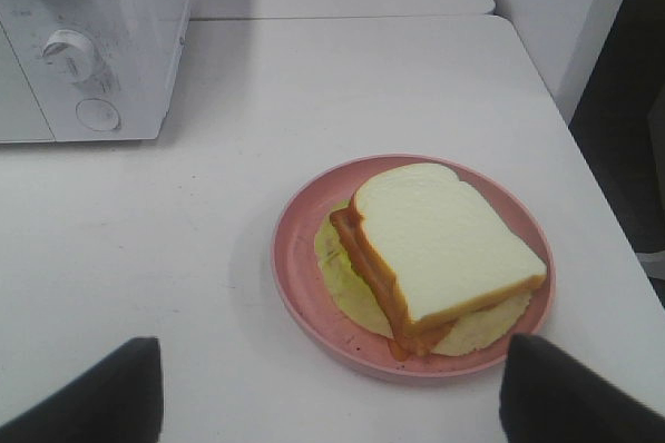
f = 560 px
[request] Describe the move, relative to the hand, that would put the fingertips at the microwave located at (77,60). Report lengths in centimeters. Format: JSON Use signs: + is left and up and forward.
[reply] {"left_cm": 19, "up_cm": 4, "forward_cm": 35}
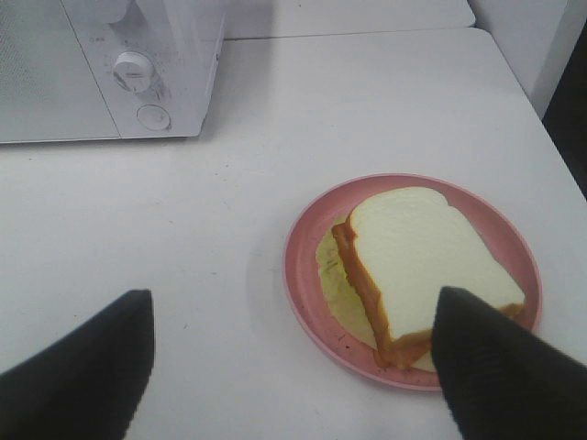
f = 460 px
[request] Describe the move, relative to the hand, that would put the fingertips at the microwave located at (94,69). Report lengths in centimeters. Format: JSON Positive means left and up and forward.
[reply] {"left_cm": 19, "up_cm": 3, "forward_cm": 38}
